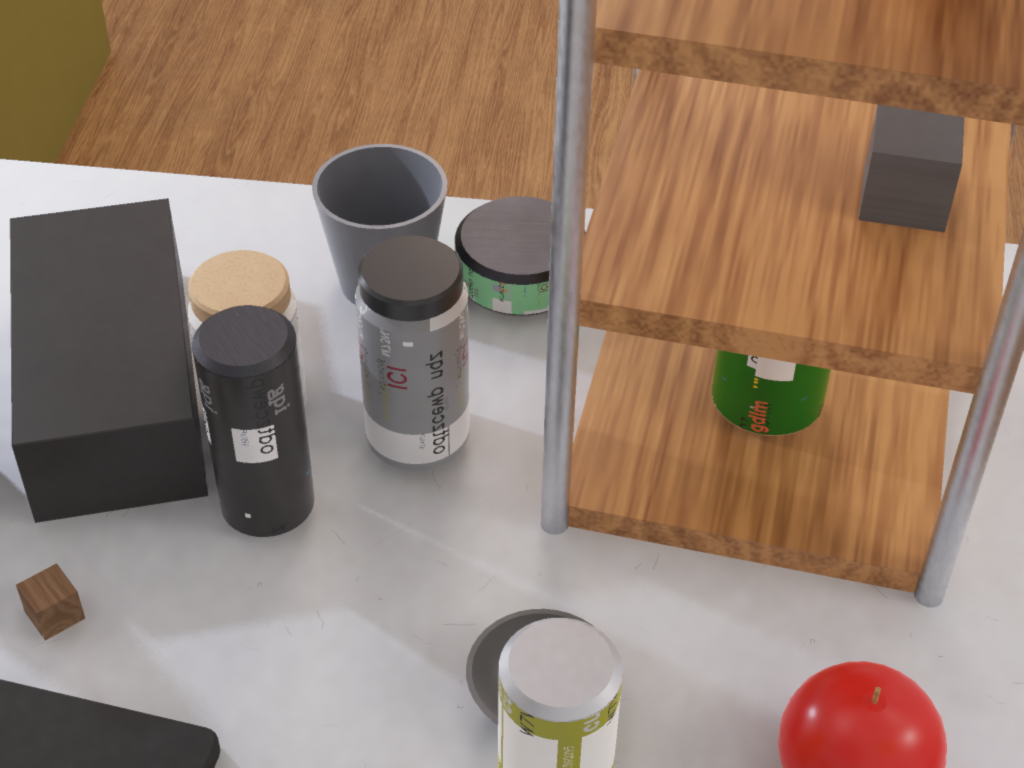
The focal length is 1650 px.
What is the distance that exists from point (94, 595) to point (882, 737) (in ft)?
1.381

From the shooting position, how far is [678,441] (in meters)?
0.953

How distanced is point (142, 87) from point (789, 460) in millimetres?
1775

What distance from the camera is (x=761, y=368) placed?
915 millimetres

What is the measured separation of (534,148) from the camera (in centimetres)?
239.6

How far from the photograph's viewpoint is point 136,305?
95.9 centimetres

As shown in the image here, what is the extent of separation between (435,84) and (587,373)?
156.3 centimetres

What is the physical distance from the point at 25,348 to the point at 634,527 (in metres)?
0.357

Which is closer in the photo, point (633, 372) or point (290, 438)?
point (290, 438)

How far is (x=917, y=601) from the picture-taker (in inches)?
35.26

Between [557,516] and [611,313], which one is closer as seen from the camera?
[611,313]

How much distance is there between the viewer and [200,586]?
89.8 cm

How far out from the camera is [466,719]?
0.841m

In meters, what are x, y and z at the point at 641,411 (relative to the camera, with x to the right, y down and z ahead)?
(0.076, 0.016, 0.969)

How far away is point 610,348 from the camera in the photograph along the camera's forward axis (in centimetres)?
100.6

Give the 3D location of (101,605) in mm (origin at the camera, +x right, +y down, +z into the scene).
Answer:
(-221, 119, 888)

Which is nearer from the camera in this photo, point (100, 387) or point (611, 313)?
point (611, 313)
